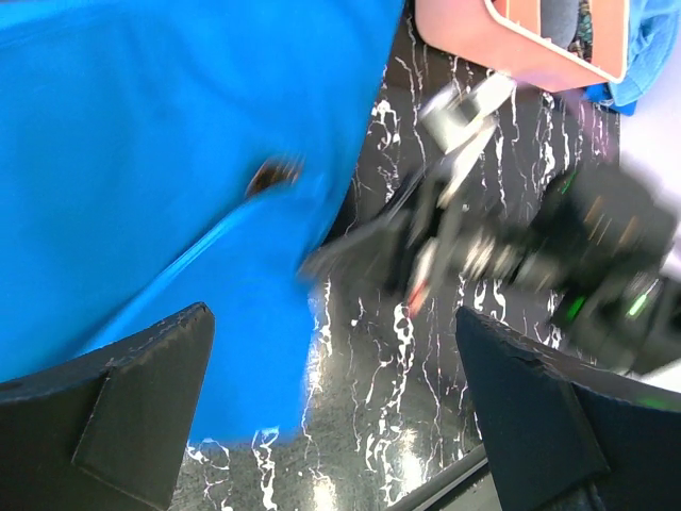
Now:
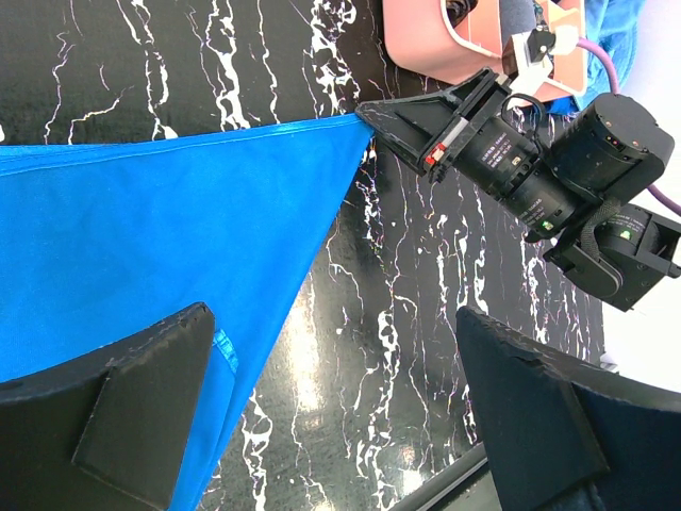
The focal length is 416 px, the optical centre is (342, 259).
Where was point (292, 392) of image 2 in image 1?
[304, 384]
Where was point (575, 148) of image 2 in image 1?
moved
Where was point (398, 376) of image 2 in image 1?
[411, 370]
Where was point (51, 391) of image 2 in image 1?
on the gripper
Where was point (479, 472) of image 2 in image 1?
[485, 468]
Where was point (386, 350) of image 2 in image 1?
[401, 343]
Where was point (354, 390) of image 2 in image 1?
[367, 383]
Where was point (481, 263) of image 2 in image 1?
hidden
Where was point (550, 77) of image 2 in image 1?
[587, 61]
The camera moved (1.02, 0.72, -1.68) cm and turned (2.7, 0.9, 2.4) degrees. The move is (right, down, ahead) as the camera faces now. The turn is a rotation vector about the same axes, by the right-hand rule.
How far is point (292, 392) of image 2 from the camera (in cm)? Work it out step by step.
Same point in image 1: (304, 384)
Lens distortion: small
Corrected for the turn = (304, 384) rotated by (-2.7, -0.9, -2.4) degrees = (303, 408)
Shift in y = 408 − 392 = 16 px
Pixels from centre = 408 − 259 = 149 px
Depth = (focal length × move down − pixels from centre × move ahead) ÷ shift = (416 × 0.72 − 149 × (-1.68)) ÷ 16 = (299.52 − (-250.32)) ÷ 16 = 549.84 ÷ 16 = 34.4 cm
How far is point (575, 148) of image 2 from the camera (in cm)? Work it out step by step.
Same point in image 1: it moved, so can't triangulate
Depth ≈ 29.9 cm
